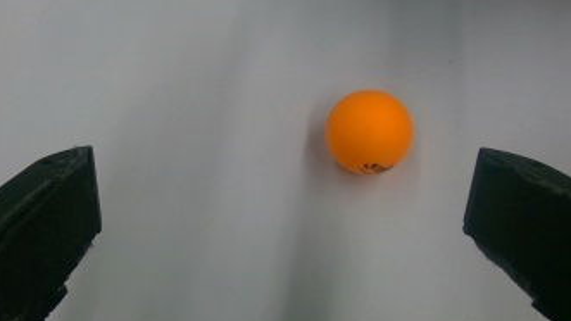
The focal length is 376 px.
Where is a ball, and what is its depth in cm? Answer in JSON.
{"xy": [370, 132], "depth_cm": 16.4}
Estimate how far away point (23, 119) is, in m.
0.24
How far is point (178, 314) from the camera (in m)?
0.18
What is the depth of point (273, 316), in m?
0.17
